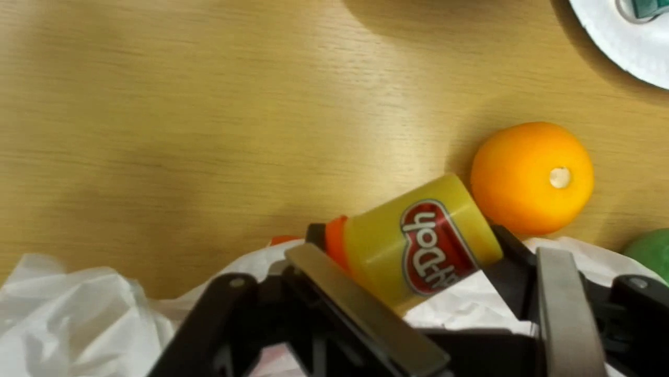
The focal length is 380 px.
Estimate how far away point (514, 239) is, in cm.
14.9
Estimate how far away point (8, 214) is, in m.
0.24
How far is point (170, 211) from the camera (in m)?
0.26
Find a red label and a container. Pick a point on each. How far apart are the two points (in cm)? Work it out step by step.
Red label: at (437, 247), depth ≈ 13.4 cm
Container: at (413, 244), depth ≈ 13.6 cm
Offset in the image plane ≈ 0.8 cm
Depth offset = 13.6 − 13.4 = 0.2 cm
Total distance = √(offset in the image plane² + depth offset²) = √(0.8² + 0.2²) = 0.8 cm
